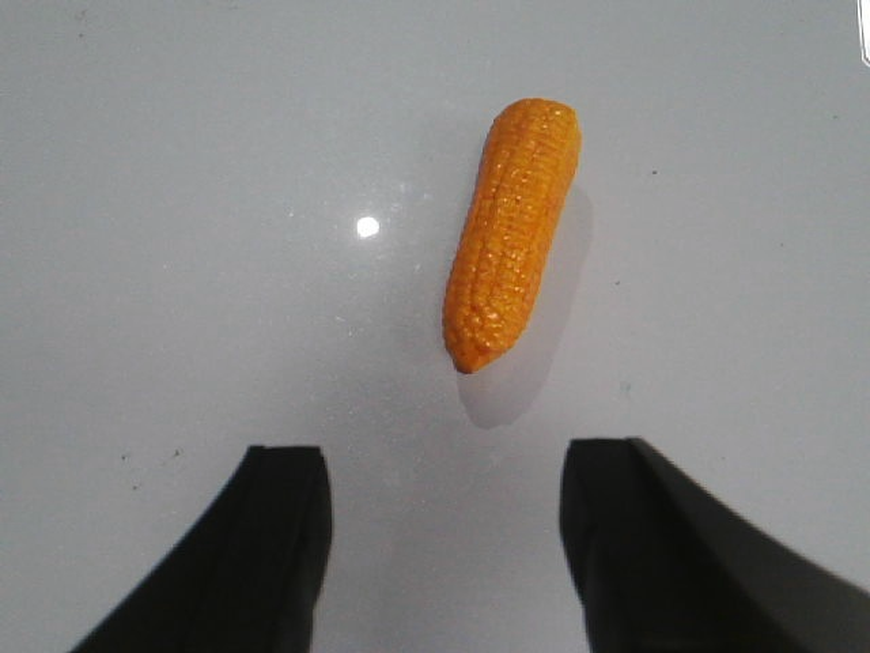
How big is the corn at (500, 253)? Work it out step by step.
Real size ≈ 13.0 cm
Endpoints: (464, 371), (547, 101)
Apparent size = √((547 − 464)² + (371 − 101)²) = 282 px
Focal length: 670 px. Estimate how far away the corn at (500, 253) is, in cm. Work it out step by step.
Distance = focal length × real size / apparent size = 670 × 13.0 / 282 = 30.9 cm
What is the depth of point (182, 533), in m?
0.284
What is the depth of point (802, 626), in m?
0.065
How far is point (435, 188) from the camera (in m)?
0.347
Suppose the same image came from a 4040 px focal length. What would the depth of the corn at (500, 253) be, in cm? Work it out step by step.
Distance = focal length × real size / apparent size = 4040 × 13.0 / 282 = 186.2 cm
